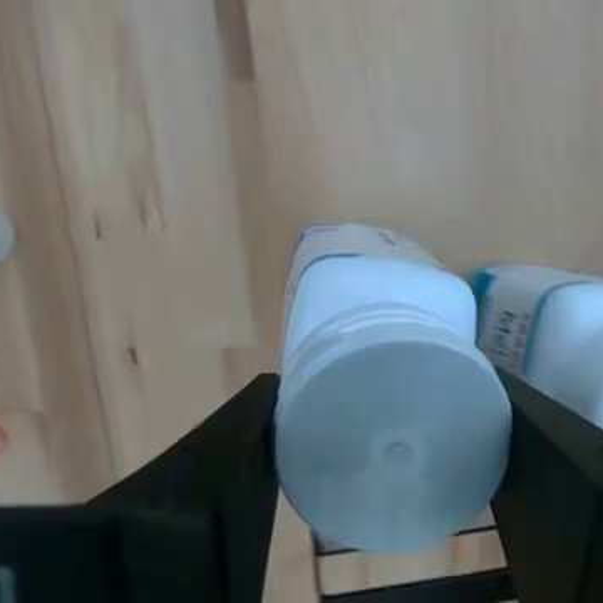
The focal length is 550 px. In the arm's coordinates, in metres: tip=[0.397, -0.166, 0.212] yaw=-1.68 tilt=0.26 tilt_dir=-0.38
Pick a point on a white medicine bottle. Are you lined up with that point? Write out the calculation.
White medicine bottle: at (389, 429)
Where the gripper would land: (369, 397)
Offset right in the picture ≈ 0.000 m
Offset up in the picture ≈ 0.002 m
Picture right, in the arm's axes = (cos(yaw), sin(yaw)) = (cos(-1.68), sin(-1.68)) = (-0.109, -0.994)
Picture up, in the arm's axes = (-sin(yaw), cos(yaw)) = (0.994, -0.109)
Move = offset right × picture right + offset up × picture up = 0.000 × (-0.109, -0.994) + 0.002 × (0.994, -0.109) = (0.002, 0.000) m
Target = tip + move = (0.397, -0.166) + (0.002, 0.000) = (0.399, -0.166) m
Distance to move = √(0.002² + 0.000²) = 0.002 m
Lined up (within 0.02 m)? 0.002 < 0.02, so yes
